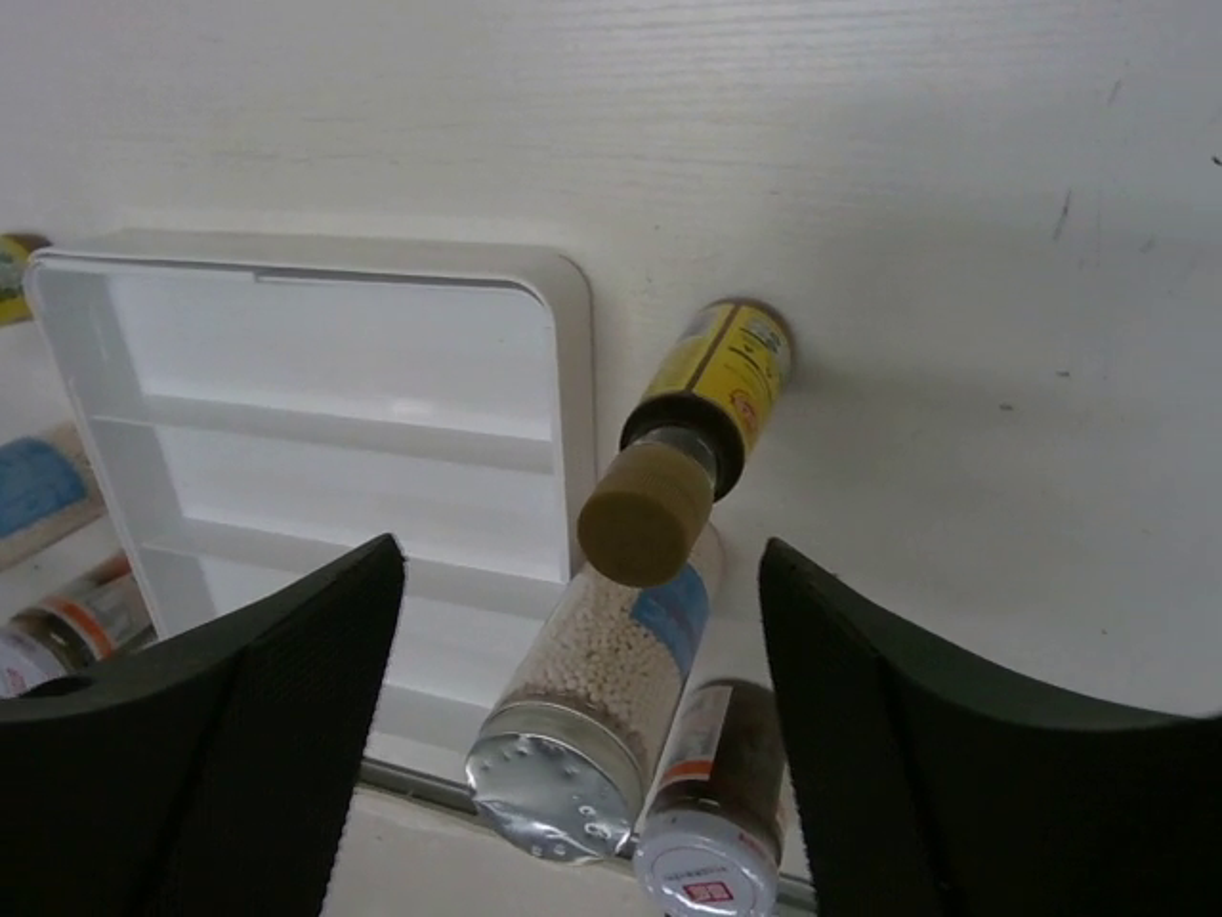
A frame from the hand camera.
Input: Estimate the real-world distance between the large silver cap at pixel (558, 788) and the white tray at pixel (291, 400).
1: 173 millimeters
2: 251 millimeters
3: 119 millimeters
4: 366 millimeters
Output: 2
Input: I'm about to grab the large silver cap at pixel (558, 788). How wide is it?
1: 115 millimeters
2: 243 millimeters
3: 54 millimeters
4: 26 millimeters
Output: 3
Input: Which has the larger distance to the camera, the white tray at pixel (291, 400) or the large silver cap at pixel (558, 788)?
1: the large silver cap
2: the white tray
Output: 2
